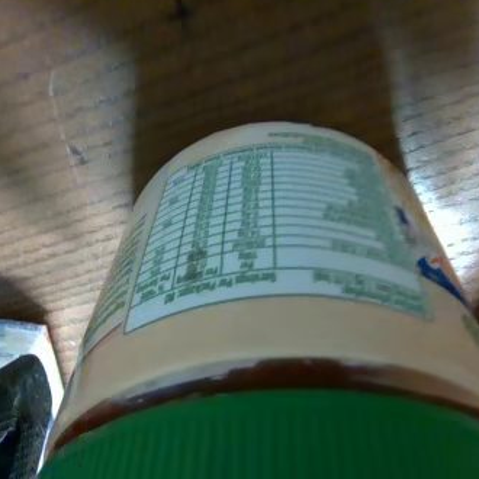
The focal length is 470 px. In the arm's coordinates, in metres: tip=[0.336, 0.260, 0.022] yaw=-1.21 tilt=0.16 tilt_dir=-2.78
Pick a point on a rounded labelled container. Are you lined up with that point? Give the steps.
Rounded labelled container: pixel (285, 360)
Spot straight below the gripper: (270, 279)
Gap right in the picture ≈ 0.002 m
Gap up in the picture ≈ 0.041 m, ignoring height (the point only appears below the landing spot because of the viewpoint)
Picture right, in the arm's axes = (cos(yaw), sin(yaw)) = (cos(-1.21), sin(-1.21)) = (0.353, -0.936)
Picture up, in the arm's axes = (-sin(yaw), cos(yaw)) = (0.936, 0.353)
Move = gap right × picture right + gap up × picture up = 0.002 × (0.353, -0.936) + 0.041 × (0.936, 0.353) = (0.039, 0.013) m
Goal = tip + move = (0.336, 0.260) + (0.039, 0.013) = (0.375, 0.273) m
Length of the move = √(0.039² + 0.013²) = 0.041 m
Lined up (within 0.02 m)? 0.041 ≥ 0.02, so no
